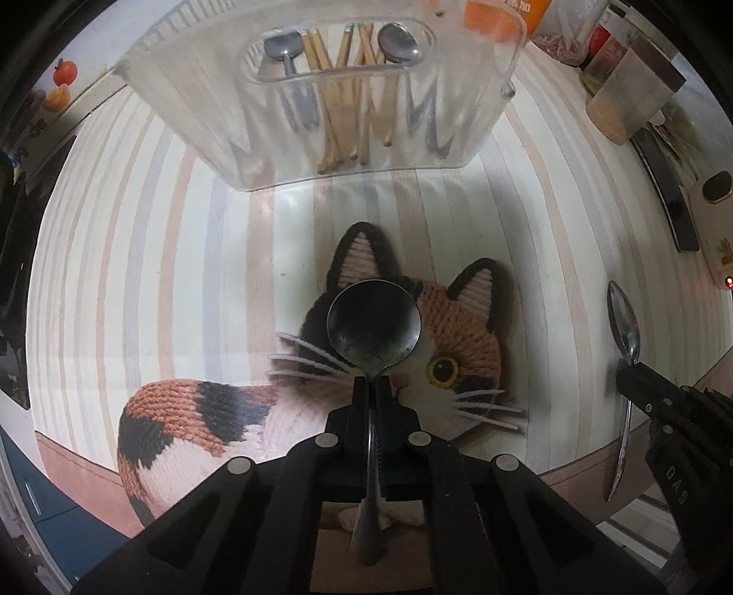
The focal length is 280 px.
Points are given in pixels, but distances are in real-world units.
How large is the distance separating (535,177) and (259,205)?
17.8 centimetres

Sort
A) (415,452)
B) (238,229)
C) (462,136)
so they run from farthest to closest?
(238,229), (462,136), (415,452)

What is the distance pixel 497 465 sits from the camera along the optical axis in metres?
0.063

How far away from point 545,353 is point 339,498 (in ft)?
0.426

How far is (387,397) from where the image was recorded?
0.102 metres

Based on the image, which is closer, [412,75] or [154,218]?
[412,75]

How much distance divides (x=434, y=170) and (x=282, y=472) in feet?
0.539

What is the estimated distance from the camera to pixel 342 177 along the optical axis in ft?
0.485

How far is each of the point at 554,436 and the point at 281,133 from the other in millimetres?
214

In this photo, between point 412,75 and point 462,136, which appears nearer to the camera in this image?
point 412,75

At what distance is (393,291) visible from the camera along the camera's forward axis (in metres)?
0.125

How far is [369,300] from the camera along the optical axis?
4.92 inches

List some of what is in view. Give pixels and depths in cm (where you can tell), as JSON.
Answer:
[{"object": "clear plastic utensil holder", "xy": [220, 114]}, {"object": "round-bowled metal spoon", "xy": [374, 322], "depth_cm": 12.4}]

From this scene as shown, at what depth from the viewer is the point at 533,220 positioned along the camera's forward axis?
0.144m

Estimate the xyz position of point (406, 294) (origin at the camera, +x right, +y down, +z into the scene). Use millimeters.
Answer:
(17, -7, 124)

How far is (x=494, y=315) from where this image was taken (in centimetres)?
13.6

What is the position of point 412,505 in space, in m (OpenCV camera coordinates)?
(0.023, 0.100, 0.117)

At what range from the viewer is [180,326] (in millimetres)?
137
